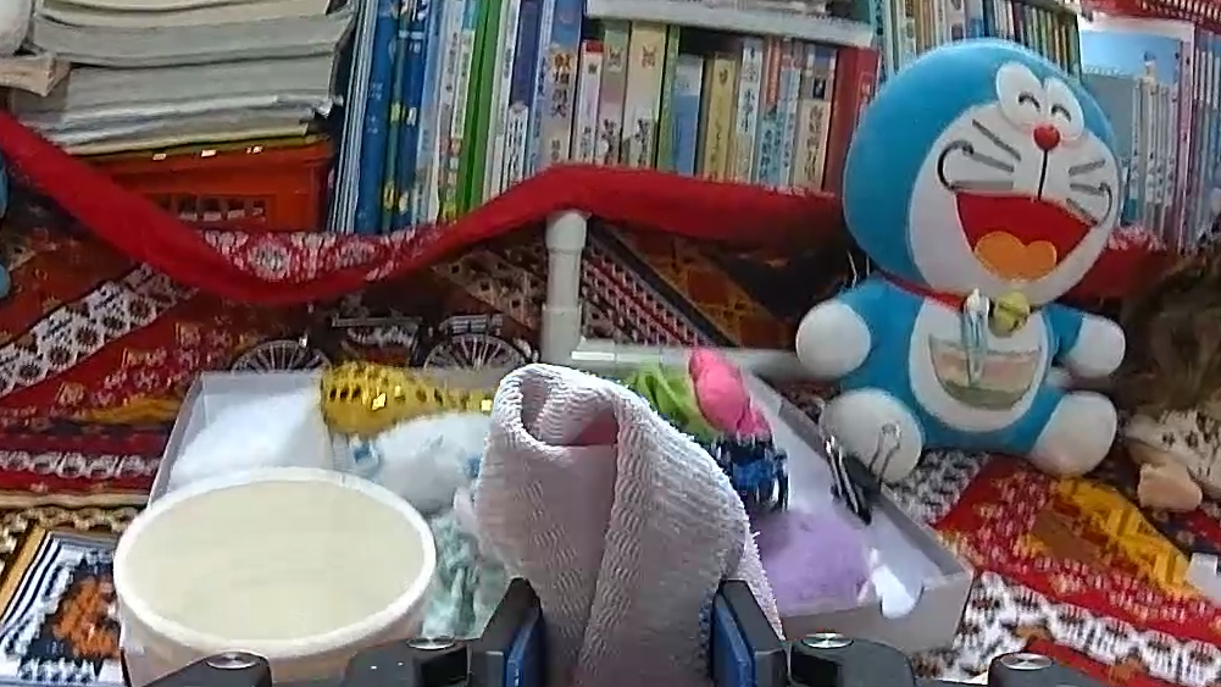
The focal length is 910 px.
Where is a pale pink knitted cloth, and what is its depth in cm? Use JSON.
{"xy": [611, 541], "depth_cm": 13.0}
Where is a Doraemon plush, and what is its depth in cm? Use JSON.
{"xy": [983, 272], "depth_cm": 45.5}
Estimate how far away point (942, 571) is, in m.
0.339
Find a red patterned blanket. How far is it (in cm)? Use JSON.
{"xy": [1191, 663], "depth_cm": 33.0}
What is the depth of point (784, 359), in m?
0.602
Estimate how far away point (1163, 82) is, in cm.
64.8
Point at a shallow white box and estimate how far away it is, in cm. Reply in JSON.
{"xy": [922, 583], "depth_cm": 31.6}
